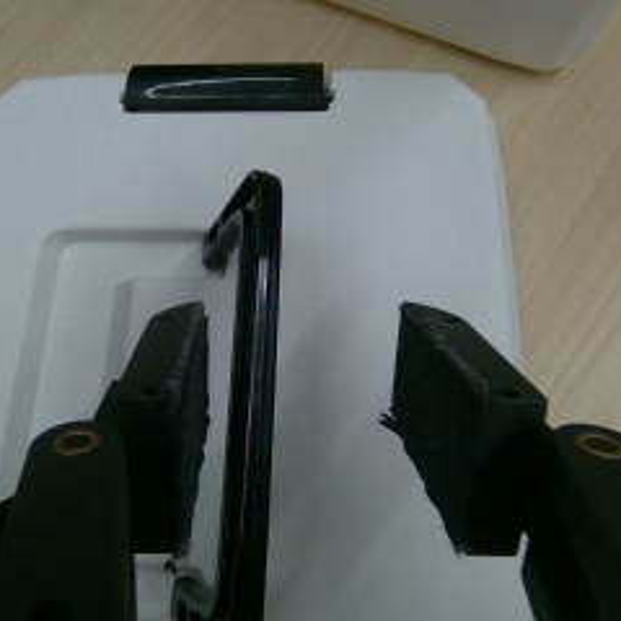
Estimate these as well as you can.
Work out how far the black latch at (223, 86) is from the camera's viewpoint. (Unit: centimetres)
approx. 18.5 cm
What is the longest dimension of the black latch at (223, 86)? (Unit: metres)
approx. 0.068 m
